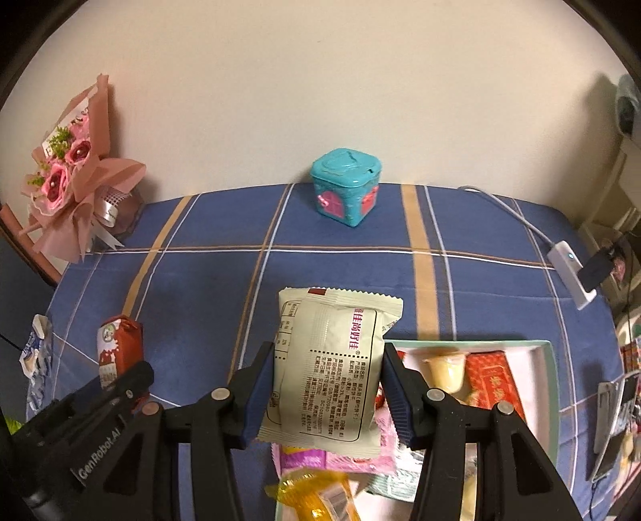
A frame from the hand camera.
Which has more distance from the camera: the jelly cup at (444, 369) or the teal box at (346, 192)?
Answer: the teal box
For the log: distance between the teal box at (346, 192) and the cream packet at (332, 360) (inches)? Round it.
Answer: 9 inches
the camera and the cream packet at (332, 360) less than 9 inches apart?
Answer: yes
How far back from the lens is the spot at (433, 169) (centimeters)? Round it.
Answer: 37 centimeters
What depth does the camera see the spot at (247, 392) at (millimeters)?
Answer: 79 millimeters
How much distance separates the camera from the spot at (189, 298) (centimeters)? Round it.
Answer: 31 centimeters
